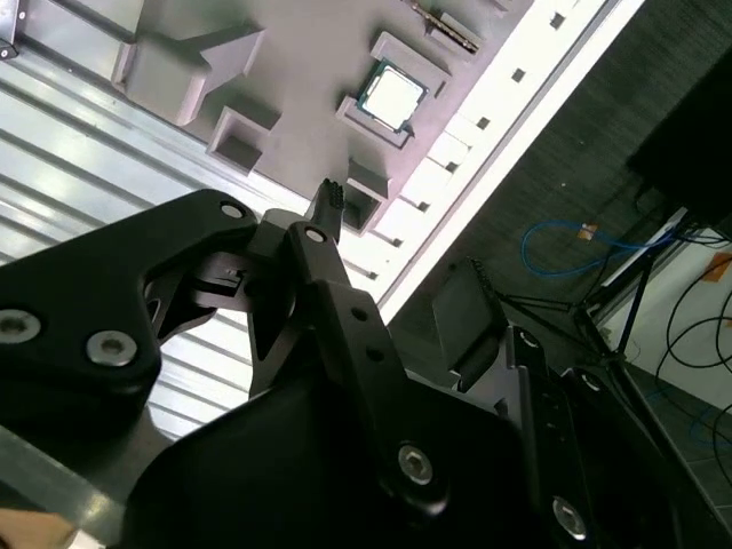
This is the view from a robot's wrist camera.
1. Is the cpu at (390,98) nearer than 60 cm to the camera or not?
yes
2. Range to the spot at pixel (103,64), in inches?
12.7 in
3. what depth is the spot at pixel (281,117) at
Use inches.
13.1 in
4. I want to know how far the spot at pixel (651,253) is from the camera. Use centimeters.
111.2 cm
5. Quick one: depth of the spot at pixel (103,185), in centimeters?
37.2 cm
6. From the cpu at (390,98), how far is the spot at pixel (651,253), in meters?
1.061 m
